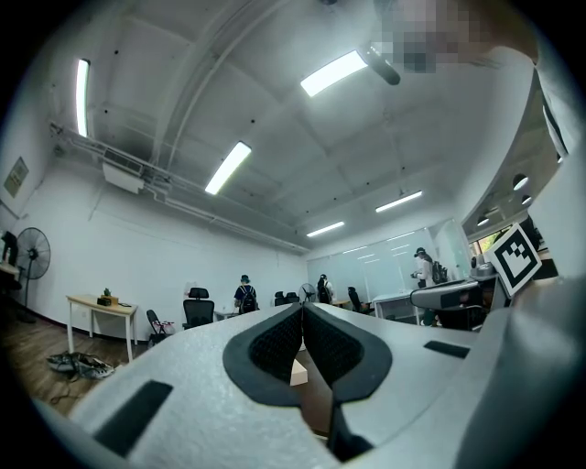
Comparing how far pixel <367, 134> and pixel <382, 256> are from the camera, the nearer is pixel <367, 134>.
From where the picture was taken, pixel <368, 229> is about 14.4 feet away.
The distance from the camera to pixel <241, 222> exceeds that to pixel <213, 289> by 3.7 feet.
The estimated depth of pixel <225, 238> from the camera is 11.4 feet.
The range from the camera to pixel <332, 178> is 11.3 feet.
Pixel <368, 229> and pixel <225, 238> are 14.6 feet apart.
Between pixel <332, 178> and pixel <382, 256>, the distance is 9.2 feet.
